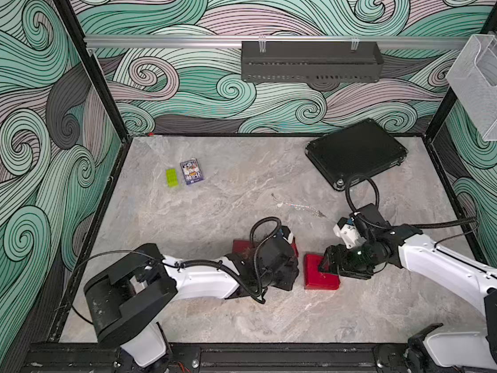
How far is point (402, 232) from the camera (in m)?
0.640
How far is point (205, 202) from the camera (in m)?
1.047
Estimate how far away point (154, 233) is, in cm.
97.2
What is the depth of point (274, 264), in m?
0.685
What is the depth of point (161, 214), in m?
1.014
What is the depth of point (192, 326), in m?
0.806
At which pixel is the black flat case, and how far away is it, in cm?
(347, 165), 108.4 cm
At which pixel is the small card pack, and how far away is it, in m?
(192, 171), 1.104 m
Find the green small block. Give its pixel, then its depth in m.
(172, 178), 1.087 m
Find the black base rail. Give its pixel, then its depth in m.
(384, 363), 0.733 m
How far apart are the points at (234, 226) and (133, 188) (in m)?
0.374
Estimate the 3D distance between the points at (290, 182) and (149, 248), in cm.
66.7
